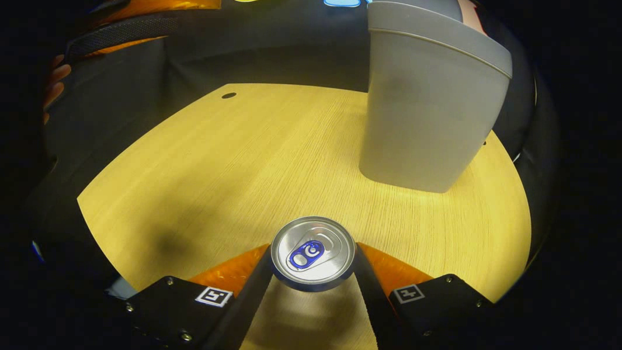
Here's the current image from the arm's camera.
The camera depth at the can @ <312, 252> is 12.5 cm.
The spot at pixel <458, 204> and the can @ <312, 252> sit about 27.0 cm from each other.
The spot at pixel <441, 60> appears at a camera distance of 11.6 cm.
Between the spot at pixel <319, 227> and the spot at pixel <415, 107>, the one lying at greater depth is the spot at pixel <415, 107>.
